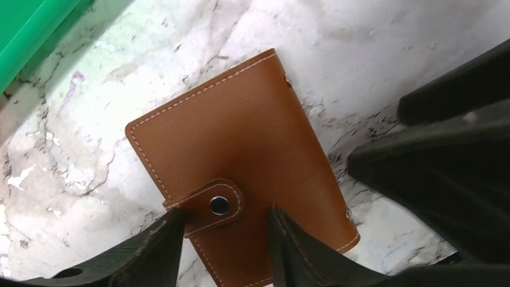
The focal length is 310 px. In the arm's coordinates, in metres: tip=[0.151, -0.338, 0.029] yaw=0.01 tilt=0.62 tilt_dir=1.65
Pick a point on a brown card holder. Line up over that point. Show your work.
Brown card holder: at (225, 143)
Where the gripper would land: (227, 214)
Gap right in the image ≈ -0.001 m
Gap up in the image ≈ 0.034 m
Image right, in the arm's axes = (cos(yaw), sin(yaw)) = (cos(0.01), sin(0.01)) = (1.000, 0.010)
Image up, in the arm's axes = (-sin(yaw), cos(yaw)) = (-0.010, 1.000)
Move = gap right · image right + gap up · image up = -0.001 · (1.000, 0.010) + 0.034 · (-0.010, 1.000) = (-0.001, 0.034) m
Goal = tip + move = (0.151, -0.338) + (-0.001, 0.034) = (0.150, -0.304) m
Distance to move = √((-0.001)² + 0.034²) = 0.034 m
Lined up before moving (within 0.02 m)? 0.034 ≥ 0.02, so no
